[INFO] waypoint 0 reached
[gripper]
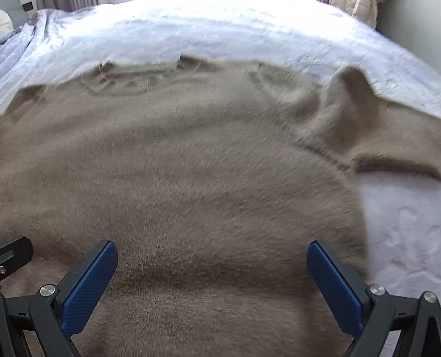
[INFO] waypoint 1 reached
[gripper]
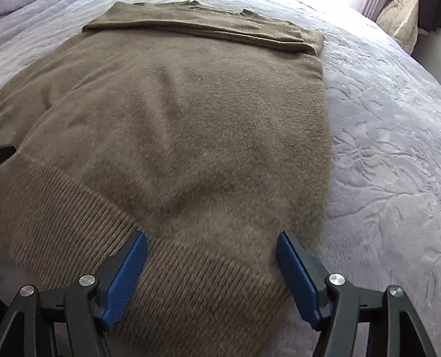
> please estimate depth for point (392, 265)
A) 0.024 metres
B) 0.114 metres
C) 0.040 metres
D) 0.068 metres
B
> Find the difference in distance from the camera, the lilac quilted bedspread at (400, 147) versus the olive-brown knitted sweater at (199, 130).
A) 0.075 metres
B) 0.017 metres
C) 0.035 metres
C
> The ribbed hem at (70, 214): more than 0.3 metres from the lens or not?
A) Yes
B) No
B
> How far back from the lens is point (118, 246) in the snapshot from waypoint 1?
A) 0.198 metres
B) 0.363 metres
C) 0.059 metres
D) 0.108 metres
D
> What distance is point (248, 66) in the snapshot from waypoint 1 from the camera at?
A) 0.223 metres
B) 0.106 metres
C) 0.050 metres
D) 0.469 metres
A
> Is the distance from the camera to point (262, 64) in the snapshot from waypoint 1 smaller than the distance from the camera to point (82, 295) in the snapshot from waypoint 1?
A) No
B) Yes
A
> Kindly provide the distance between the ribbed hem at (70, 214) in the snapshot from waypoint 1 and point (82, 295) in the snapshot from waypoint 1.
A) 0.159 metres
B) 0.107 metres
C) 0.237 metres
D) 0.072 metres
D
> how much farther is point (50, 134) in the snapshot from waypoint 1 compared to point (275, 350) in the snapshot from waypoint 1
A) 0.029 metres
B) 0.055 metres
B
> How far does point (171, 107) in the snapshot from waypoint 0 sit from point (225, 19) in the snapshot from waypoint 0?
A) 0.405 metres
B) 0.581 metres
A
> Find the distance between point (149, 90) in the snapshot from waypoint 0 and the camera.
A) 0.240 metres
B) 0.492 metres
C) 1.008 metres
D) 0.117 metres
A
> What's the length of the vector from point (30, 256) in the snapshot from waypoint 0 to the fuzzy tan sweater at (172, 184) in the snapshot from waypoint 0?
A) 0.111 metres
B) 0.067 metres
A
